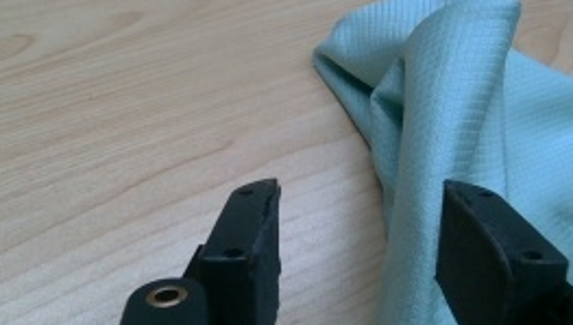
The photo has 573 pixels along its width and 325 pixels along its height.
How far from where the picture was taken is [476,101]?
0.535ft

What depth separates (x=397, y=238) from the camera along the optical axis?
0.14 m

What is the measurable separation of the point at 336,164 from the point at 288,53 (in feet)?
0.24

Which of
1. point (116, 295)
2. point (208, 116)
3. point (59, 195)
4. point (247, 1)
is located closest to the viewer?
point (116, 295)

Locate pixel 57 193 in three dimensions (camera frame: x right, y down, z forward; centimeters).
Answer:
(-7.9, 1.1, 16.9)

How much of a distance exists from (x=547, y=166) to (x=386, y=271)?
0.358ft

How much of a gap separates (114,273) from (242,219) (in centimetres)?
8.5

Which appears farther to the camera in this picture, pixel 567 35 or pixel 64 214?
pixel 567 35

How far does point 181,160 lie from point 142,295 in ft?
0.39

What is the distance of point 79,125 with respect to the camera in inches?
7.48

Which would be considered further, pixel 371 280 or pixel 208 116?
pixel 208 116

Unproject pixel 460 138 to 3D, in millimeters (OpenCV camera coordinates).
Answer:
(59, -8, 159)

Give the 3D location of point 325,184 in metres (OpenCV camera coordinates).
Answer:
(0.016, 0.009, 0.187)

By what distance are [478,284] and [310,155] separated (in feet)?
0.40

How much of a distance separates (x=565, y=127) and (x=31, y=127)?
9.18 inches

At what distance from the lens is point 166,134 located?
7.60 inches

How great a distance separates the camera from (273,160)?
0.19 metres

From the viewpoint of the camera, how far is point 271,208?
0.297 feet

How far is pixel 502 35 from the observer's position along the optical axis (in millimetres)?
169

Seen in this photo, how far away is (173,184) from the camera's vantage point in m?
0.18

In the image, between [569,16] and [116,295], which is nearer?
[116,295]

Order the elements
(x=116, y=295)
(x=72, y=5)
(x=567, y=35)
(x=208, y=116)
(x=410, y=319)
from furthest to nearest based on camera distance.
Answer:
1. (x=567, y=35)
2. (x=72, y=5)
3. (x=208, y=116)
4. (x=116, y=295)
5. (x=410, y=319)

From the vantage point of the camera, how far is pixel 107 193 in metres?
0.17
